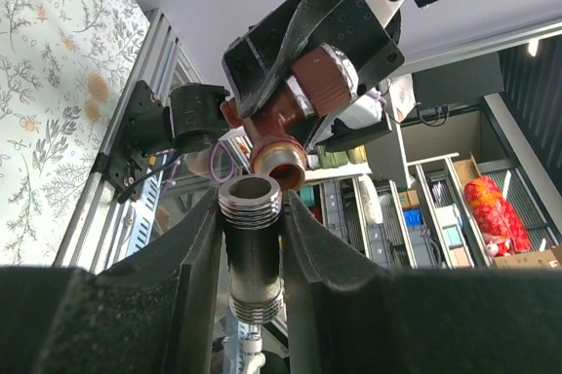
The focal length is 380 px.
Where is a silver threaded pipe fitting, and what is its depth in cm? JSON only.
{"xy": [250, 199], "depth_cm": 11.8}
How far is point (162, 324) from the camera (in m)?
0.055
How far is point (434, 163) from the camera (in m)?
4.369
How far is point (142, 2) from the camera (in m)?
0.753
